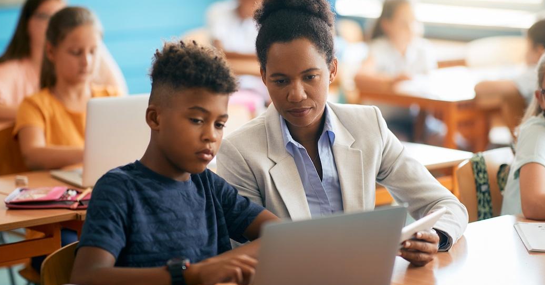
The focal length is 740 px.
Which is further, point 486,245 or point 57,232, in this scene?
point 57,232

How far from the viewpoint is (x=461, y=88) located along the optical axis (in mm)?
4443

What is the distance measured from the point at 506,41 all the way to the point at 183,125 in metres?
4.26

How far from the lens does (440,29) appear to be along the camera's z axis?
6.18 metres

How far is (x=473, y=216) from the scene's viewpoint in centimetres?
228

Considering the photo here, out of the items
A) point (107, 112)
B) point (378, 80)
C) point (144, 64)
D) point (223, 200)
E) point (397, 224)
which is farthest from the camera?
point (144, 64)

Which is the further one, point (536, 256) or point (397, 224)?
point (536, 256)

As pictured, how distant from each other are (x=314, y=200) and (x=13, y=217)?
0.84 meters

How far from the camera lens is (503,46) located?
5.16 metres

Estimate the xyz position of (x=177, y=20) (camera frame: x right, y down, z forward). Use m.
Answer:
(-0.88, -1.14, 6.88)

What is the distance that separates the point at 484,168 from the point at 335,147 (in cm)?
68

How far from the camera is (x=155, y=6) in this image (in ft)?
22.0

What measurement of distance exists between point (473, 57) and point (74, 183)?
3.53m

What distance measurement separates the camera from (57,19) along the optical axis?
280 cm

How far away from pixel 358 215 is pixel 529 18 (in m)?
4.84

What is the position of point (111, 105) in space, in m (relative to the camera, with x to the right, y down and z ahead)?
(-0.50, -0.11, 2.27)

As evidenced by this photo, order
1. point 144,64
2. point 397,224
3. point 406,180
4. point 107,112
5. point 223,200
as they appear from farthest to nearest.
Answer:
point 144,64, point 107,112, point 406,180, point 223,200, point 397,224

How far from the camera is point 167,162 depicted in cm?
142

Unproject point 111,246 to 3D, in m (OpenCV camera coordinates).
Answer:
(-0.28, 0.18, 1.28)

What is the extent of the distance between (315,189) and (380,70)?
3445mm

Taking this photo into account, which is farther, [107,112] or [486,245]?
[107,112]

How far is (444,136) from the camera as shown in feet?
16.5

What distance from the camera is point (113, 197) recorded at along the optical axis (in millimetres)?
1330
